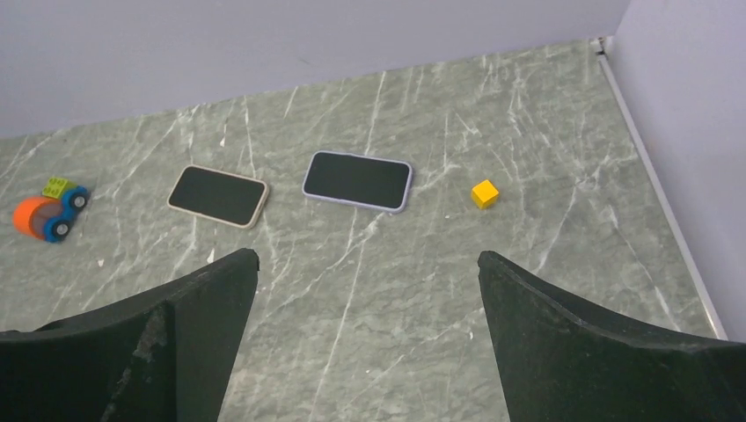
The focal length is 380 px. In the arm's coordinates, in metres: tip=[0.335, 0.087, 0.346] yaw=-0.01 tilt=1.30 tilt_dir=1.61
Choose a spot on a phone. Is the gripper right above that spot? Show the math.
Phone: at (350, 179)
Going straight down, the gripper lands at: (423, 340)
Error right in the image ≈ -0.094 m
Error up in the image ≈ 0.218 m
Image right, in the arm's axes = (cos(yaw), sin(yaw)) = (cos(-0.01), sin(-0.01)) = (1.000, -0.010)
Image up, in the arm's axes = (-sin(yaw), cos(yaw)) = (0.010, 1.000)
Move = error right × image right + error up × image up = -0.094 × (1.000, -0.010) + 0.218 × (0.010, 1.000) = (-0.092, 0.219) m
Target = tip + move = (0.335, 0.087) + (-0.092, 0.219) = (0.243, 0.306) m
Length of the move = √((-0.092)² + 0.219²) = 0.238 m
Lined up (within 0.02 m)? 0.238 ≥ 0.02, so no
